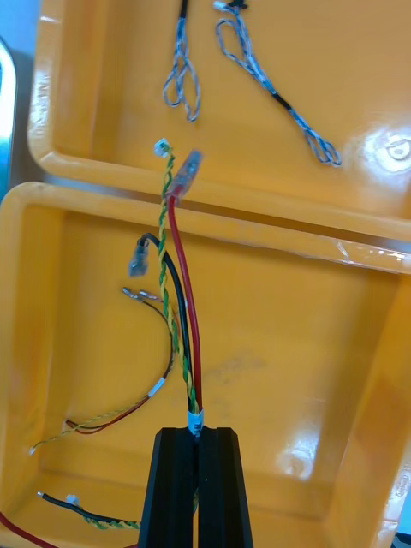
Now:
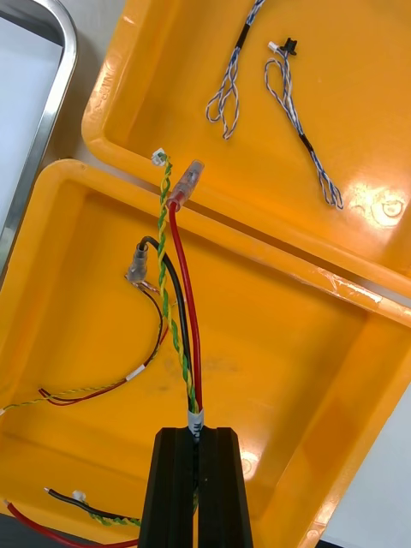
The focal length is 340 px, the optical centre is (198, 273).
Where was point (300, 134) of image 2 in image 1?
[273, 93]
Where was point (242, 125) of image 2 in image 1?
[207, 101]
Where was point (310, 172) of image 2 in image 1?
[294, 133]
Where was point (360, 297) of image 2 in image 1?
[378, 259]
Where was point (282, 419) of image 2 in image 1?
[325, 409]
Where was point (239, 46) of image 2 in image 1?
[183, 16]
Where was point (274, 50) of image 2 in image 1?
[221, 9]
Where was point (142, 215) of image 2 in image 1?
[125, 223]
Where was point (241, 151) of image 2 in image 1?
[212, 130]
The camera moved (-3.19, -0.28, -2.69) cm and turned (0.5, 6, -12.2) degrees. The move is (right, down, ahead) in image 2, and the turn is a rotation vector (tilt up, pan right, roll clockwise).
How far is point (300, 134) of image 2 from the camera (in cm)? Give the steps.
Same point in image 1: (273, 93)
Lens distortion: small
With the camera's turn undone = (273, 93) rotated by (-0.5, -6, 12.2) degrees = (271, 116)
Disparity in x = 271 - 300 = -29 px
Pixels from centre = 271 - 198 = 73 px
Depth = (focal length * move right - pixels from centre * move ahead) / disparity = (340 * (-3.19) - 73 * (-2.69)) / (-29) = (-1084.6 - (-196.37)) / (-29) = -888.23 / (-29) = 30.6 cm
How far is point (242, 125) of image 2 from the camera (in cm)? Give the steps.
Same point in image 1: (207, 101)
Lens distortion: small
With the camera's turn undone = (207, 101) rotated by (-0.5, -6, 12.2) degrees = (207, 107)
Disparity in x = 207 - 242 = -35 px
Pixels from centre = 207 - 198 = 9 px
Depth = (focal length * move right - pixels from centre * move ahead) / disparity = (340 * (-3.19) - 9 * (-2.69)) / (-35) = (-1084.6 - (-24.21)) / (-35) = -1060.39 / (-35) = 30.3 cm
